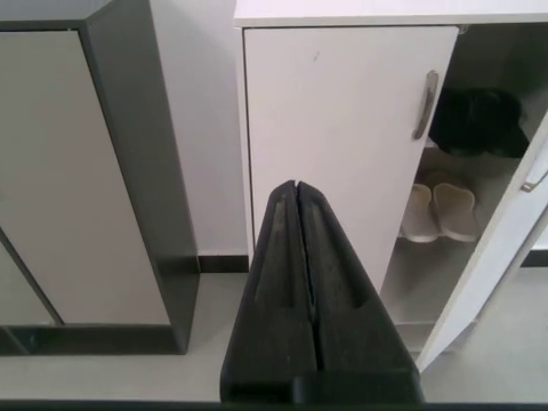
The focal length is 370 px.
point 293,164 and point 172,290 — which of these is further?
point 172,290

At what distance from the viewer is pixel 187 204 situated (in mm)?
900

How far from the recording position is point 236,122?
0.768 m

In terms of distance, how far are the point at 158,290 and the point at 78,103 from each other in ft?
1.242

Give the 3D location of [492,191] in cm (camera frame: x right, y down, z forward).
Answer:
(42.4, -2.7, 72.7)

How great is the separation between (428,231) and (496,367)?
430 millimetres

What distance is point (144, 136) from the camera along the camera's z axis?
0.599m

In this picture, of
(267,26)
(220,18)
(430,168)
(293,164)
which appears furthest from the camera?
(430,168)

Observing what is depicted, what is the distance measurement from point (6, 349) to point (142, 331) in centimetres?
34.3

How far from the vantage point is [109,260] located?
0.640m

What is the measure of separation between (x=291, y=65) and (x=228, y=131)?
1.209 ft

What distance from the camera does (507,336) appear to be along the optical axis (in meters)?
0.907

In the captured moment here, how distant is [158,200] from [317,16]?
0.418 metres

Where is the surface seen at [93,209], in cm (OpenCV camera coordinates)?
(-28.0, 0.7, 56.6)

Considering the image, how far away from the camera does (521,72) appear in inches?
25.77

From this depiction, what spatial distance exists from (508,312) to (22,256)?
1101 mm

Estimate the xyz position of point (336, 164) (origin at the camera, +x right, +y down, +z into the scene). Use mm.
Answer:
(86, -56, 518)

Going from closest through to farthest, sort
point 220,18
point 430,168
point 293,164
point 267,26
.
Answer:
1. point 267,26
2. point 293,164
3. point 220,18
4. point 430,168

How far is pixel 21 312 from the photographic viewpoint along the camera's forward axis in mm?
730

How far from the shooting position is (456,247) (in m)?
0.869

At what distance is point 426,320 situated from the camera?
78.5cm

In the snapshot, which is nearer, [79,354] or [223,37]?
[223,37]

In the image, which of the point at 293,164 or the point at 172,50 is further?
the point at 172,50
